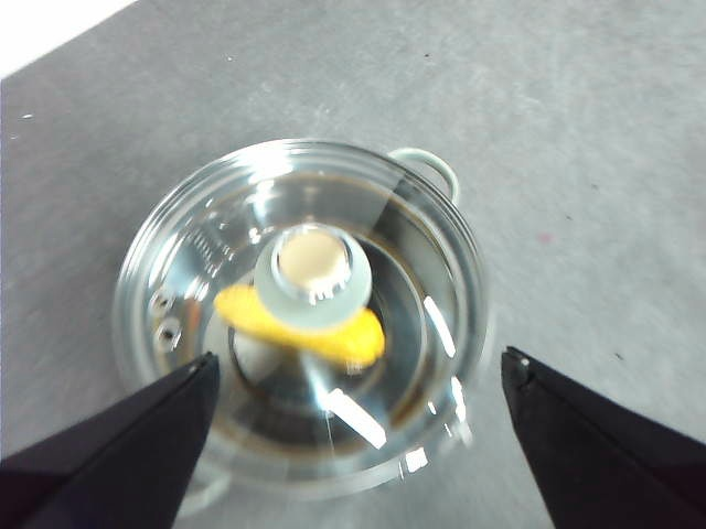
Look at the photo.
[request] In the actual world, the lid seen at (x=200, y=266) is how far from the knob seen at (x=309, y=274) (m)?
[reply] About 0.120 metres
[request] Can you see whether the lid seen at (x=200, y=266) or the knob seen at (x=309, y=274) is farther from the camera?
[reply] The lid
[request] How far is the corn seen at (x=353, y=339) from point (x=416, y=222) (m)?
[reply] About 0.101 metres
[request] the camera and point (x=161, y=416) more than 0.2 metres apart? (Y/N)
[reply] N
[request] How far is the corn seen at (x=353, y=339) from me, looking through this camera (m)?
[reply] About 0.370 metres
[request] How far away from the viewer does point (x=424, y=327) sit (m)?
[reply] About 0.413 metres
